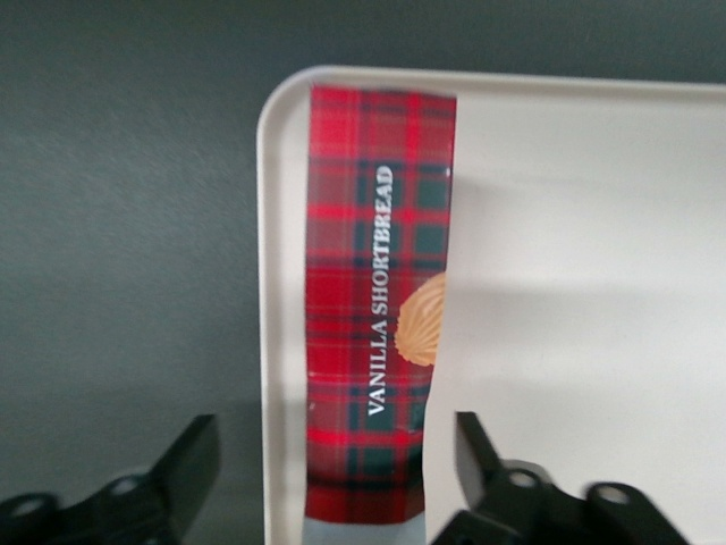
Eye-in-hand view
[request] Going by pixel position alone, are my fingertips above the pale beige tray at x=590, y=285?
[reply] No.
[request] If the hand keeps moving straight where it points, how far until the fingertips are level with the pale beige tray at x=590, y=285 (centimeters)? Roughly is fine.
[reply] 8 centimetres ahead.
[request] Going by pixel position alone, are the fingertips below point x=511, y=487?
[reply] No.
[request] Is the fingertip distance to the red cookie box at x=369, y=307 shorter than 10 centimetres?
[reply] Yes
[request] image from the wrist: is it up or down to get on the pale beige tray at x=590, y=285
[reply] It's up.
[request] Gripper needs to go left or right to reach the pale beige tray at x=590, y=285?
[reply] It's right for the pale beige tray at x=590, y=285.
